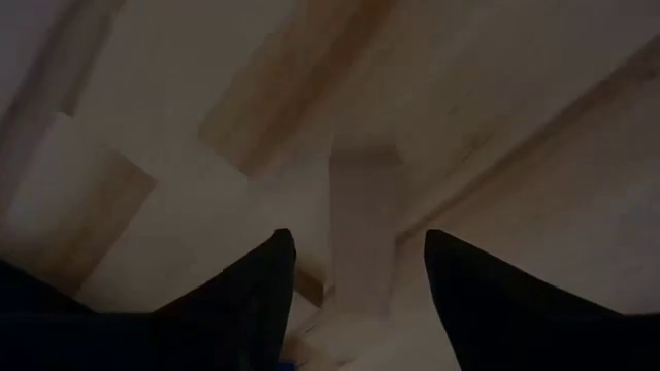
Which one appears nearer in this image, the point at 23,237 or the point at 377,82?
the point at 377,82

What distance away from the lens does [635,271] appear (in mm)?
148

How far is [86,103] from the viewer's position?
12.8 cm

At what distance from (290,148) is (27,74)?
10.2 centimetres

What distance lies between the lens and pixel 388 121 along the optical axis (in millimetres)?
123

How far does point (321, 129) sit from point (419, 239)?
2.55 inches

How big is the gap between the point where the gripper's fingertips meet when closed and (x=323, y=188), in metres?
0.036

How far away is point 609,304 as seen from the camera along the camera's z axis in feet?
0.514

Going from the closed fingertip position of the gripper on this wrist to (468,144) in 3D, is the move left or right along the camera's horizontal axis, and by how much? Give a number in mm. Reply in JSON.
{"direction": "right", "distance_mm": 41}

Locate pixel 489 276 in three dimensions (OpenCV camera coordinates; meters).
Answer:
(0.034, 0.019, 0.071)

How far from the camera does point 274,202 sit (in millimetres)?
142

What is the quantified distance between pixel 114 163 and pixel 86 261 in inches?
2.47

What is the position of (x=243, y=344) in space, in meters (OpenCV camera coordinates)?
(-0.017, 0.030, 0.063)

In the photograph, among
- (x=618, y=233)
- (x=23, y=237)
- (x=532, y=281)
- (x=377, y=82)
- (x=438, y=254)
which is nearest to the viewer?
(x=532, y=281)

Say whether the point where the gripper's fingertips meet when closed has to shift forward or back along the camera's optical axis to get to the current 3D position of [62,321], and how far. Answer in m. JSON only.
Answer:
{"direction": "back", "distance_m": 0.075}

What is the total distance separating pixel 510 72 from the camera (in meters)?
0.113

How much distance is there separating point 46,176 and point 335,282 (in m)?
0.136

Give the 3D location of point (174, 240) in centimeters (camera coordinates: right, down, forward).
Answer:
(-7.4, 2.4, 15.6)

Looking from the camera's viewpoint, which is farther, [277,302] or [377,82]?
[377,82]

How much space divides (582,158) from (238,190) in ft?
0.445

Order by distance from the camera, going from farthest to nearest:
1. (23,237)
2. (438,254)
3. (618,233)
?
(23,237) → (618,233) → (438,254)

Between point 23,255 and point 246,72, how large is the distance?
15.3 centimetres

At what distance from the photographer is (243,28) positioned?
11.2cm

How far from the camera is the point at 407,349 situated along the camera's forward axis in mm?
181

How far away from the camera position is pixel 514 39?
108mm

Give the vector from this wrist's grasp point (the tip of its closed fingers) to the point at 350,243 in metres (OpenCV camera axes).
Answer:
(-0.003, 0.004, 0.030)
